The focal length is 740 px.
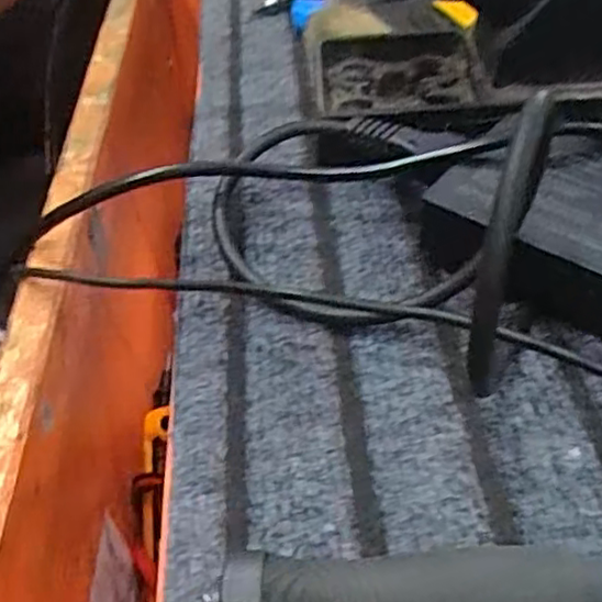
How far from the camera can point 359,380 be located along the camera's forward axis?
23.6 centimetres

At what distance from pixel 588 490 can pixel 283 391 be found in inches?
3.71

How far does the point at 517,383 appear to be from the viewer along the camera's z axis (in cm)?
23.0

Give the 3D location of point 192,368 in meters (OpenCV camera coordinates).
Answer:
(-0.035, 0.022, 0.245)

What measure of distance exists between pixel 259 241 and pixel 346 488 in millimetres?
116

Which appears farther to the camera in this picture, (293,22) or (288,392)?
(293,22)

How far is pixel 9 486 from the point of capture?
222 mm

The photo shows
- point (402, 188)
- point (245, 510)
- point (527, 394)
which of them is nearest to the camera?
point (245, 510)

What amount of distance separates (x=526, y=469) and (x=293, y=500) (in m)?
0.07

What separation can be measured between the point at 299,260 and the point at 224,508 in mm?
106

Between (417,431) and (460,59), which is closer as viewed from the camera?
(417,431)

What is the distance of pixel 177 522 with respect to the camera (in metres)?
0.20

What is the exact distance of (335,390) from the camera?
23.4 centimetres

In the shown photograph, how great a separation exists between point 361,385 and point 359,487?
3.7cm

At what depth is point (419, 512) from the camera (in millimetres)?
201

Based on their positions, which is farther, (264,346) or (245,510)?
(264,346)

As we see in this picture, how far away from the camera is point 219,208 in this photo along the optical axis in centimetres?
28.3

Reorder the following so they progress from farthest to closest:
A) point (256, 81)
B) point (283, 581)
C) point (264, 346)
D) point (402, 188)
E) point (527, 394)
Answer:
1. point (256, 81)
2. point (402, 188)
3. point (264, 346)
4. point (527, 394)
5. point (283, 581)

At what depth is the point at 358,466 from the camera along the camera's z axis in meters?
0.21

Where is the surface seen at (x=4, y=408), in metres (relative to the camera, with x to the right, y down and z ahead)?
(-0.095, 0.034, 0.244)

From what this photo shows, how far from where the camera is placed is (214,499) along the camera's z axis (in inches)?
8.24

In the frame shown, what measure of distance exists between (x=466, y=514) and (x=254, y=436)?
0.07 meters

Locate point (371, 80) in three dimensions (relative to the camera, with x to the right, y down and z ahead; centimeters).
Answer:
(3.4, -10.6, 35.4)
